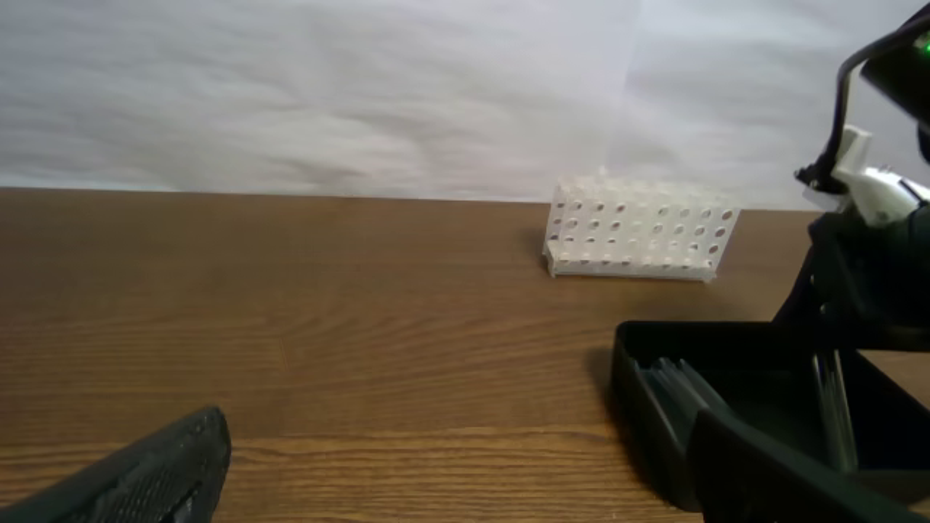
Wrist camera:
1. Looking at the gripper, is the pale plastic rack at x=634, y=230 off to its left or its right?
right
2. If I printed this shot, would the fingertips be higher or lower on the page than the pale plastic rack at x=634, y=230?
lower
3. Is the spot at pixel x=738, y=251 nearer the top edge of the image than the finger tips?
yes
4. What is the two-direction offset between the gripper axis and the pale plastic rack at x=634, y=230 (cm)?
right: 17.0 / down: 10.7
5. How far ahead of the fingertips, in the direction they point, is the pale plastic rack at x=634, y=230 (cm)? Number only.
37.5
